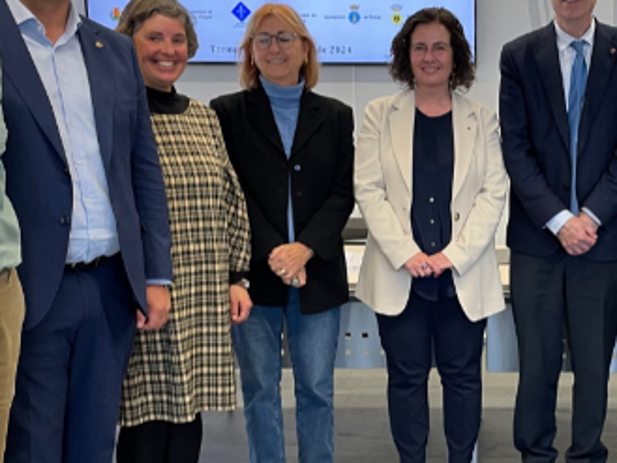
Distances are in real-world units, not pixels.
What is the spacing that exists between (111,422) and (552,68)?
180cm

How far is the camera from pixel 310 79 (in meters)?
3.55

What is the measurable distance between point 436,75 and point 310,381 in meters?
1.13

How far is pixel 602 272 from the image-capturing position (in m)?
3.44

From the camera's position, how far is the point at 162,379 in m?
3.12

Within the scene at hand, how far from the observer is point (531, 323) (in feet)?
11.6

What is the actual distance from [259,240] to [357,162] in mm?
439

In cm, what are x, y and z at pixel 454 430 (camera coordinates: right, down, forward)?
(52, 71, 364)

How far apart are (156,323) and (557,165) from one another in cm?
144

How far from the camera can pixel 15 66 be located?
256cm

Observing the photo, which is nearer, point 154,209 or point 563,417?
point 154,209

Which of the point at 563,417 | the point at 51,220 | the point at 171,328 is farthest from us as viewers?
the point at 563,417

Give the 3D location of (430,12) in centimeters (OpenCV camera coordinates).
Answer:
(40, -72, 344)

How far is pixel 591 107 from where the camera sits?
134 inches

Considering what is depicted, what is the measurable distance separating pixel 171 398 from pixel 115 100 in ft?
2.98

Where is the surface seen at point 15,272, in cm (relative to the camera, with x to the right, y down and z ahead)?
(-65, 10, 249)

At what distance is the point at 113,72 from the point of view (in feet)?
9.01

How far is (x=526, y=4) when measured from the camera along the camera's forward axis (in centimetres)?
532

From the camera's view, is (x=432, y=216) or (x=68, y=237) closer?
(x=68, y=237)

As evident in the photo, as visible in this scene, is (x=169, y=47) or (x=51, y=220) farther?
(x=169, y=47)

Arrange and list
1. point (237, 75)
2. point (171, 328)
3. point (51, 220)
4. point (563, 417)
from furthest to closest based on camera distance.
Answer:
point (237, 75) > point (563, 417) > point (171, 328) > point (51, 220)

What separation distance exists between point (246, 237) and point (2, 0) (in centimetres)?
106

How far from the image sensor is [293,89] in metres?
3.50
